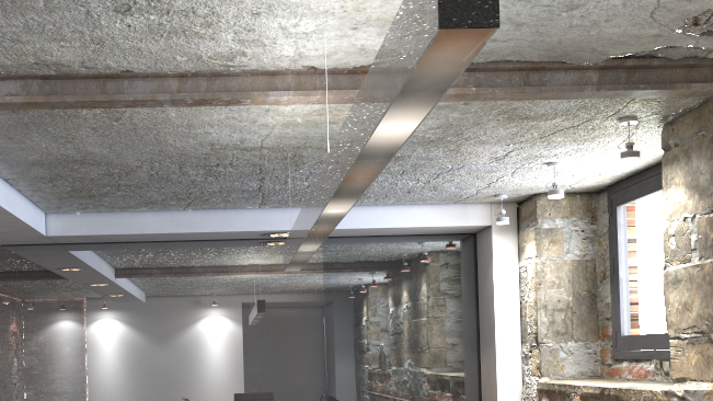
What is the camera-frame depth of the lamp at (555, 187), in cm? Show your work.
Edge pixels: (555, 161), (556, 200)
True span parallel to the image plane ≈ 18.8 cm
Span in pixels = √((556 - 555)² + (200 - 161)²) = 39 px
Focal length ≈ 970 px
Depth = focal length · true span / span in pixels = 970 · 18.8 / 39 = 467.6 cm
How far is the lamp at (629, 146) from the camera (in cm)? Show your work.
Edge pixels: (627, 114), (630, 157)
True span parallel to the image plane ≈ 17.1 cm
Span in pixels = √((630 - 627)² + (157 - 114)²) = 43 px
Depth = focal length · true span / span in pixels = 970 · 17.1 / 43 = 385.7 cm
